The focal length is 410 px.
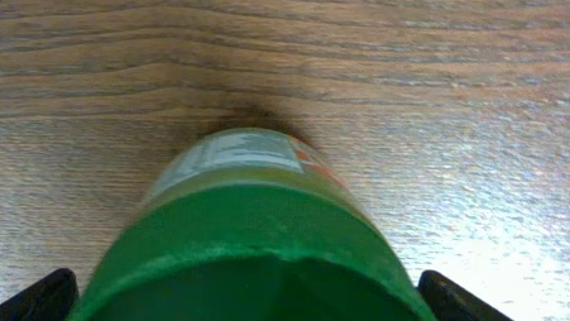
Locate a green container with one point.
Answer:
(258, 247)

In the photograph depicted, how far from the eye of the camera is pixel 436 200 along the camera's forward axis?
14.8cm

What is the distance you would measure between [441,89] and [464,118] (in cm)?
1.3

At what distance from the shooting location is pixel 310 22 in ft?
0.422

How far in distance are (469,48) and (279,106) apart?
6.3 cm

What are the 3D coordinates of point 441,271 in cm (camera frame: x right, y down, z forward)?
(5.6, 3.9, 15.5)

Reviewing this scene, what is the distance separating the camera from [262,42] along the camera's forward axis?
12.9 centimetres

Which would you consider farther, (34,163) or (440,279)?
(34,163)

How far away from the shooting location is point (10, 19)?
0.119 meters

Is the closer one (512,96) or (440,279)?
(440,279)

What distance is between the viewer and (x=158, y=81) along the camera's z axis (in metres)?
0.129

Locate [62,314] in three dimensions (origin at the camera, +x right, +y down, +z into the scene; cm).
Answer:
(-4.4, 3.1, 7.8)

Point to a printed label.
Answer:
(234,157)

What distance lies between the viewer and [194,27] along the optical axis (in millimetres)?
126

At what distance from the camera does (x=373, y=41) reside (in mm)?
132

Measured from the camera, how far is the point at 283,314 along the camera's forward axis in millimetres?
60
